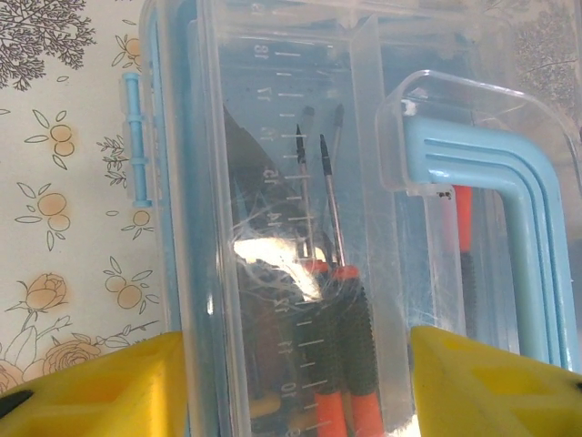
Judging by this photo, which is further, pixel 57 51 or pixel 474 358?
pixel 57 51

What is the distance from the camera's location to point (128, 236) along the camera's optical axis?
0.621 ft

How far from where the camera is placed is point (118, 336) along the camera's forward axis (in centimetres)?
18.6

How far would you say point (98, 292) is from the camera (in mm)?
184

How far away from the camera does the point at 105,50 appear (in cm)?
19.0

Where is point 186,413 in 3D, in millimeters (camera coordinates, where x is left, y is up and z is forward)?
(28, -51, 92)

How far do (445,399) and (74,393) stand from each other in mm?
74

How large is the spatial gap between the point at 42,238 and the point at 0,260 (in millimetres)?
20

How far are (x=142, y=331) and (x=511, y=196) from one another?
18.2 cm

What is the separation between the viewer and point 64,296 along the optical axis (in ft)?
0.588

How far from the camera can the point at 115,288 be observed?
0.186 meters

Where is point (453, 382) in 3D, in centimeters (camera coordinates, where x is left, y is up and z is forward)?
(-3.1, -3.1, 6.7)

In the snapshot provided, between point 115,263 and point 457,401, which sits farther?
point 115,263

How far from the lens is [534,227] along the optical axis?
0.107 metres

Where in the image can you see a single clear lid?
(272, 137)

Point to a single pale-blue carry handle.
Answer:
(509, 209)

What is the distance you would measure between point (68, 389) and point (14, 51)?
0.188 meters

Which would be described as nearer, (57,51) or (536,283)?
(536,283)

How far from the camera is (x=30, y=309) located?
0.573 feet
